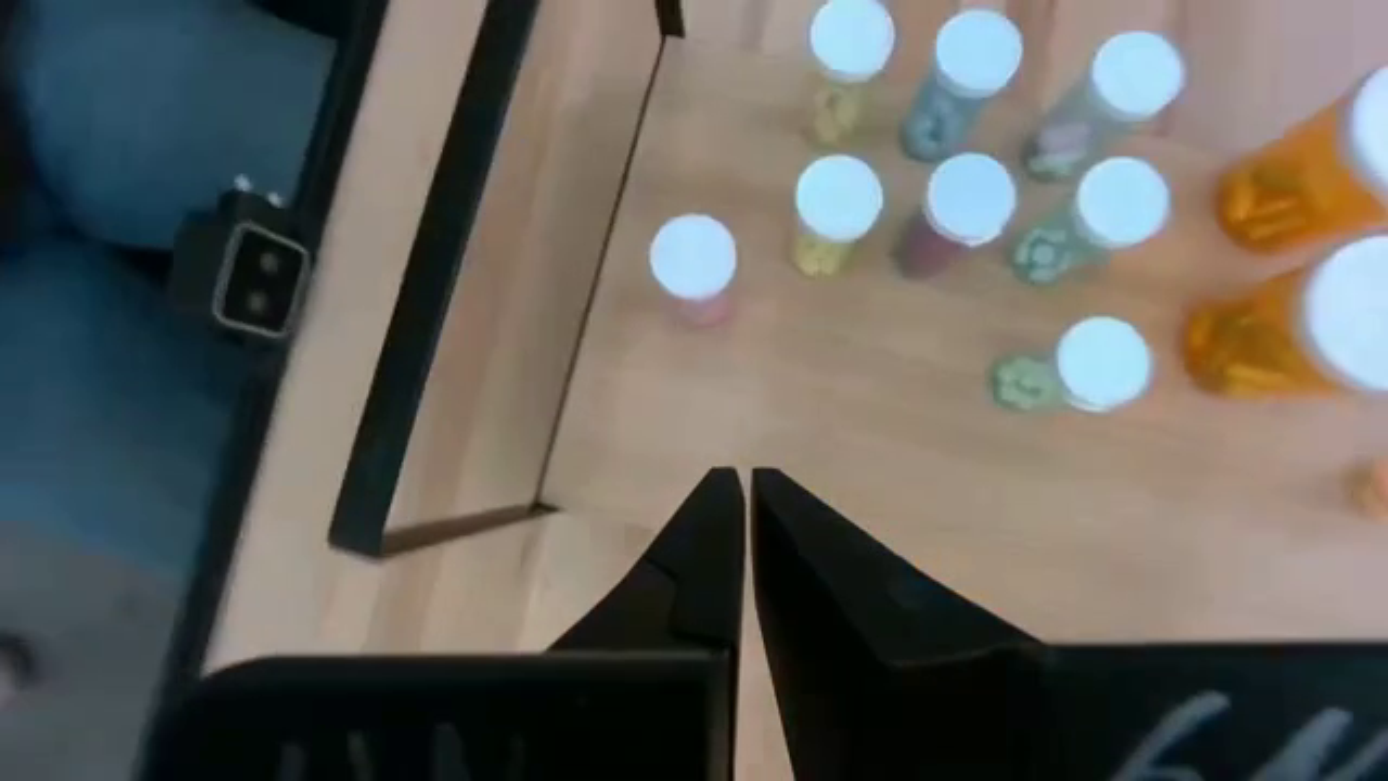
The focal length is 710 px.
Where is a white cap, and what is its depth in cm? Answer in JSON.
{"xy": [840, 196], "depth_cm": 21.6}
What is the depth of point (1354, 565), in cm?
25.0
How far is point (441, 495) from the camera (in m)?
0.323
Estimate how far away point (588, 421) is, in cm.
27.6
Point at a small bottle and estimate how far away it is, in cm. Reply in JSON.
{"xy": [1135, 79], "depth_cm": 21.2}
